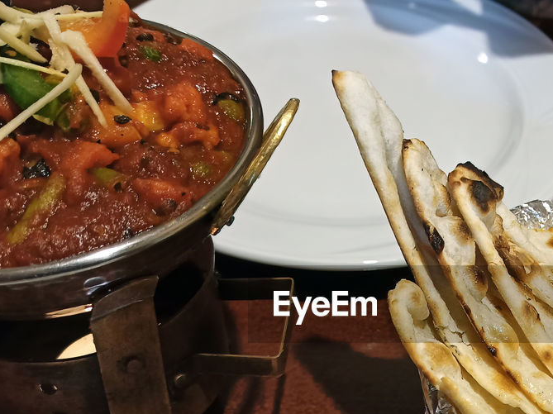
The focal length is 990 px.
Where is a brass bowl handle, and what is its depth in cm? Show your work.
Position in the image: (255, 164)
Edge pixels: (212, 234), (297, 98)
Size in pixels = sqrt((297 - 212)^2 + (234 - 98)^2) = 160 px
Actual size: about 5.2 cm
Depth = focal length * actual size / size in pixels = 990 * 5.2 / 160 = 32.2 cm
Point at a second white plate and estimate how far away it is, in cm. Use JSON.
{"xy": [410, 64], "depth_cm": 56.6}
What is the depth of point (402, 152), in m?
0.306
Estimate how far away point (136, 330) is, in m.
0.305
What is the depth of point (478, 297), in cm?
30.2
